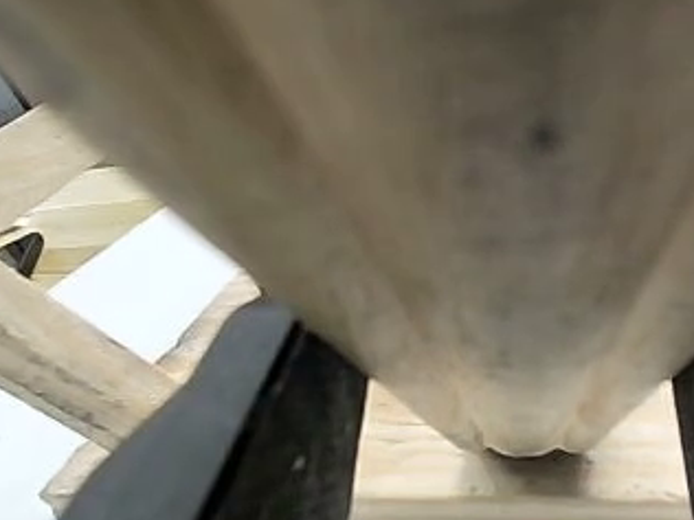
> please estimate depth for the spot at pixel (495,332)
I need it in m.
~0.068 meters
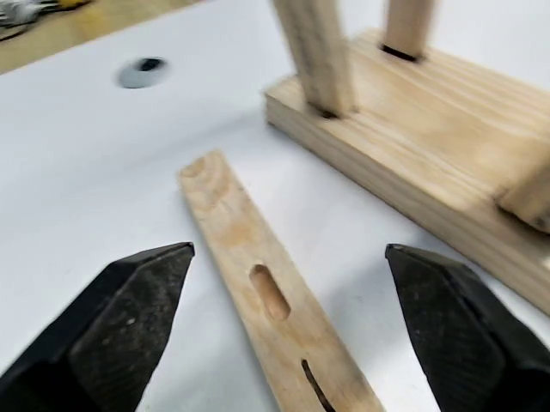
> please estimate depth for the spot at pixel (403,295)
I need it in m.
~0.087 meters
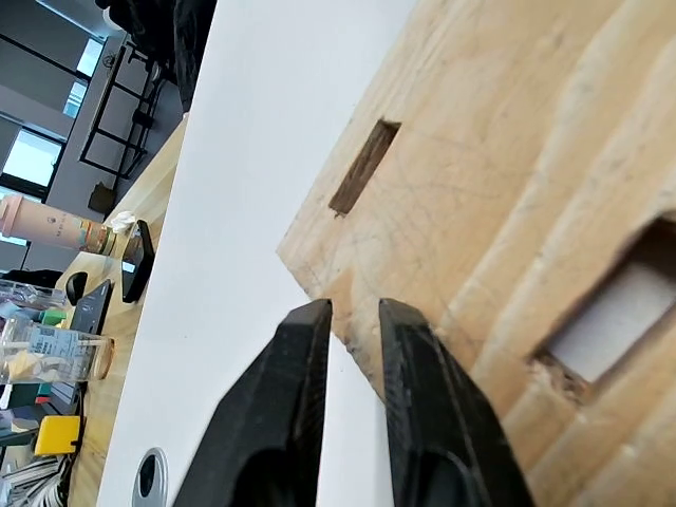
> please estimate depth for the spot at pixel (656,227)
I need it in m.
~0.062 meters
